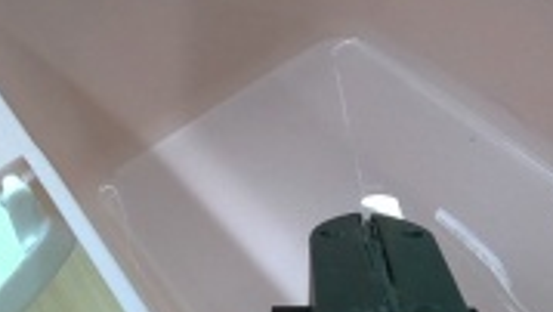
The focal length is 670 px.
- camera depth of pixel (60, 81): 252 mm
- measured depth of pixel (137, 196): 279 mm
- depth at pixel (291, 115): 293 mm
